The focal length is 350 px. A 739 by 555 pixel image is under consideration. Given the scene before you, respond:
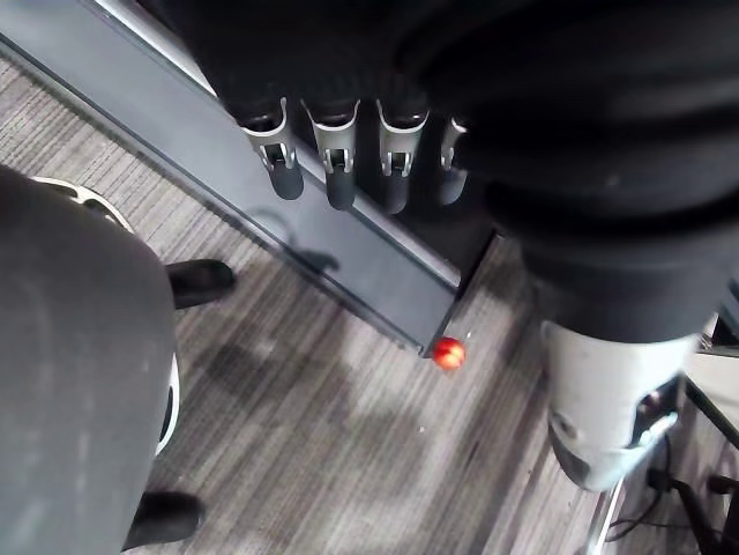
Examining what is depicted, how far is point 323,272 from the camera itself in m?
0.510

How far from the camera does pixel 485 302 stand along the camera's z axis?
30.14 inches

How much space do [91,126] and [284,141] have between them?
56.8cm

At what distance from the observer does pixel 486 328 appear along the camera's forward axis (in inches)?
30.11

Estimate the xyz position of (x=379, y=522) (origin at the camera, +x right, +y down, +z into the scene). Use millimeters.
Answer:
(0, 442, 660)

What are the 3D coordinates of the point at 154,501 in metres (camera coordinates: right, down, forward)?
(-0.341, 0.323, 0.528)

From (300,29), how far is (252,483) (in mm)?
668

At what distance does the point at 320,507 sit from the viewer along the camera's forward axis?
621 mm

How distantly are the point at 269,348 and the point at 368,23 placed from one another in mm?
586

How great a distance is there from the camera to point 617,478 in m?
0.106

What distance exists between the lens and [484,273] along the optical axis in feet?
2.514

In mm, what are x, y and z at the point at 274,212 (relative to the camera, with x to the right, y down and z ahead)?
(-145, -104, 483)

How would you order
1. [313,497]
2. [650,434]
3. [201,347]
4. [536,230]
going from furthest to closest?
[313,497] > [201,347] > [650,434] > [536,230]

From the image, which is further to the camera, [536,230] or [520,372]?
[520,372]

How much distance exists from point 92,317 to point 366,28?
0.163 m

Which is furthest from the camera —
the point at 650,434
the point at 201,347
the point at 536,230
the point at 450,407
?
the point at 450,407

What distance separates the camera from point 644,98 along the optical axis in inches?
1.88

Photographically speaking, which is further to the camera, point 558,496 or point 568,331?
point 558,496

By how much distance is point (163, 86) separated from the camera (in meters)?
0.428

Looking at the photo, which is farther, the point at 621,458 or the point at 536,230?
the point at 621,458

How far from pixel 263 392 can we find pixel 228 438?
8.8 cm

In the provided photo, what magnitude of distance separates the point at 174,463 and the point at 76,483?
48.3 cm

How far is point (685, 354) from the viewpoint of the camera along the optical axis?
0.077m
